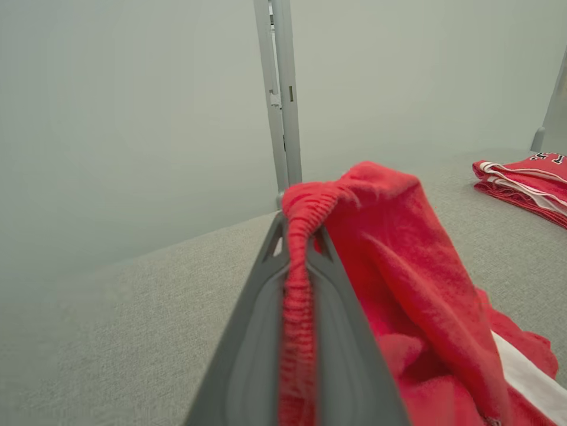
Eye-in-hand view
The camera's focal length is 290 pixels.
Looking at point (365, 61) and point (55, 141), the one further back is point (365, 61).
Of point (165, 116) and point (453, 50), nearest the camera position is point (165, 116).
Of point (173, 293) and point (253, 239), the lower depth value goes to point (173, 293).
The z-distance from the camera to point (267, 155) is 718 millimetres.
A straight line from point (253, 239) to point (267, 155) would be 364 millimetres long.
